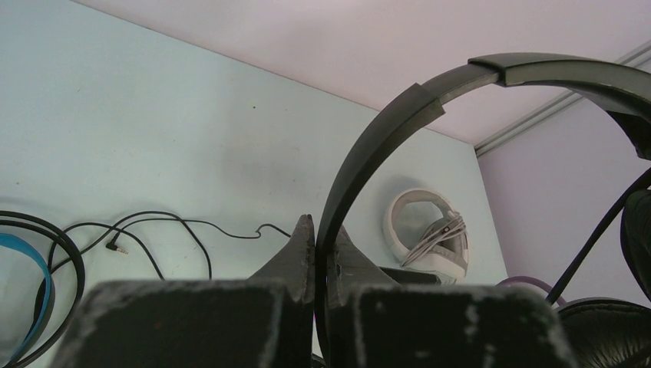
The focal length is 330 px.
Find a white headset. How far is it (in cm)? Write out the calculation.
Location: (437, 256)
Edges: (385, 214), (468, 251)
Size in pixels = sqrt((468 - 385)**2 + (251 - 214)**2) = 91 px
Actual size ~ 18.0 cm
Depth = focal length * actual size / size in pixels = 330 * 18.0 / 91 = 65.3 cm
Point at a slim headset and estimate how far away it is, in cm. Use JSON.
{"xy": [613, 84], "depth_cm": 8.7}
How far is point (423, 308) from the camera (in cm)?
3.3
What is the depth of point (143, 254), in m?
0.45
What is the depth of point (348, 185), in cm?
9.6
